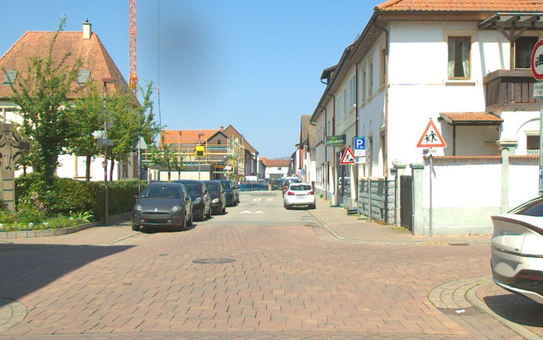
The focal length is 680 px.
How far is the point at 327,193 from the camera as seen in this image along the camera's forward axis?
52.2 metres

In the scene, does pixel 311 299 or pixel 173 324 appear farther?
pixel 311 299

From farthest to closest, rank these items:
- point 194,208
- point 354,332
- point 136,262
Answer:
point 194,208 > point 136,262 > point 354,332

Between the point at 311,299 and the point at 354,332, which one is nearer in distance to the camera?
the point at 354,332

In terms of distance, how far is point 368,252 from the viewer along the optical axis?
46.6ft

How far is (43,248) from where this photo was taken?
55.3ft

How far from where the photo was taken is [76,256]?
1429cm

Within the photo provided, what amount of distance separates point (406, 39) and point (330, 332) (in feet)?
56.0

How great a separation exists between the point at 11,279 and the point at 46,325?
12.8 ft

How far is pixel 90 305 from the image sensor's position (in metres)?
8.92

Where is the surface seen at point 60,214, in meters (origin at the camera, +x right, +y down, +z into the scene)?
(-6.61, 1.34, 21.85)

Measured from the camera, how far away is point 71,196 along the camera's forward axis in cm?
2197

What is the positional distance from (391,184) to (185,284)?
44.2 feet

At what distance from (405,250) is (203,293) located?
6.39m

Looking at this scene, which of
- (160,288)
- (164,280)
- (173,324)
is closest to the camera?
(173,324)

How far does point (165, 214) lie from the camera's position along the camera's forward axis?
21508mm

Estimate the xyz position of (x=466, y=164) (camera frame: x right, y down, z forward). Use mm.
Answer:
(5300, -152, 18406)

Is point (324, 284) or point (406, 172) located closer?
point (324, 284)

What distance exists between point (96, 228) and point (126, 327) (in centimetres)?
1523

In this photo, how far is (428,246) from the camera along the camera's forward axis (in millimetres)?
15657

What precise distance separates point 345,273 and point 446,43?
1344 cm

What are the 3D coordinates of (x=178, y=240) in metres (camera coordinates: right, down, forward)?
(-2.48, 1.79, 18.38)

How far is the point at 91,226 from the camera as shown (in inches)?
876
